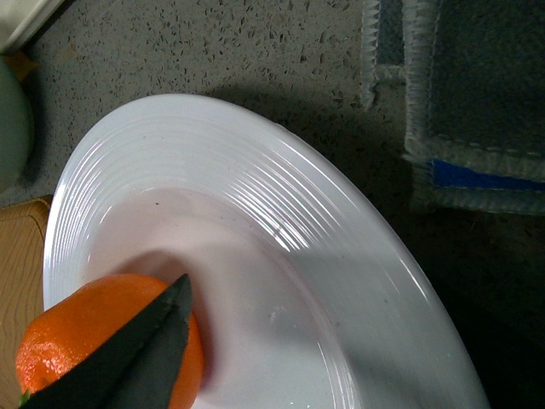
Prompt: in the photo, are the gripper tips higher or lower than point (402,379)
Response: higher

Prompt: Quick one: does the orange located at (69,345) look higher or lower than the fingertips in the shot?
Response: lower

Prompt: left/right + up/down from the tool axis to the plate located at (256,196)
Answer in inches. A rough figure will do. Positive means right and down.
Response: (0, -1)

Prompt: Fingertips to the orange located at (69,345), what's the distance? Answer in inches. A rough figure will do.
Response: 3

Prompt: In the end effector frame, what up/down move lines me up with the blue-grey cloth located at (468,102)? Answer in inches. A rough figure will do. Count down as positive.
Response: -2

